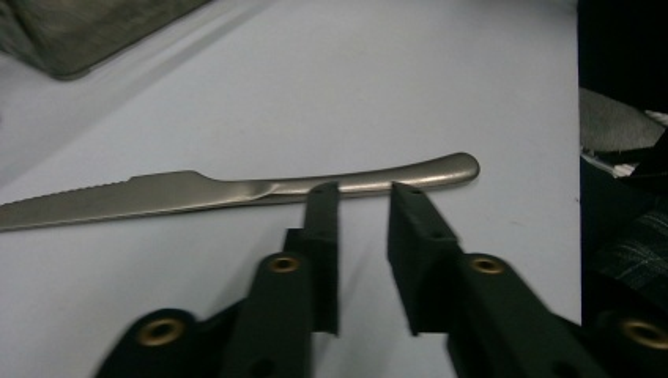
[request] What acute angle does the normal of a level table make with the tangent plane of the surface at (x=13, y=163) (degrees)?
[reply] ~90 deg.
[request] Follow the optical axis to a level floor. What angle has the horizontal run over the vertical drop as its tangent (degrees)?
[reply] ~38 deg.
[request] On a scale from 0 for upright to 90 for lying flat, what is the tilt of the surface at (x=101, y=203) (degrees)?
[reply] ~86 deg.
